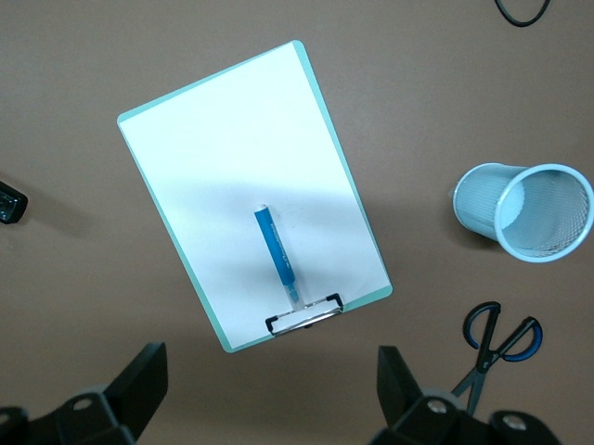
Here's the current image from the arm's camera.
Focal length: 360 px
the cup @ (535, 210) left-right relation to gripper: Right
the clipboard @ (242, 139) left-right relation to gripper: Left
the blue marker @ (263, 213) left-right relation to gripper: Left
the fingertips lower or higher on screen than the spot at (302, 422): Higher
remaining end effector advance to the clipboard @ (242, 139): 25.4cm
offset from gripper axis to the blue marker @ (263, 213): Left 2.7cm; up 4.4cm
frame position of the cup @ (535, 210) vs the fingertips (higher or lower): Higher
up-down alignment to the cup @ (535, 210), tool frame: Up 4.8cm
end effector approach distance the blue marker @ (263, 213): 24.4cm
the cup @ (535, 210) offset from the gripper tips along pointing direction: 22.6cm
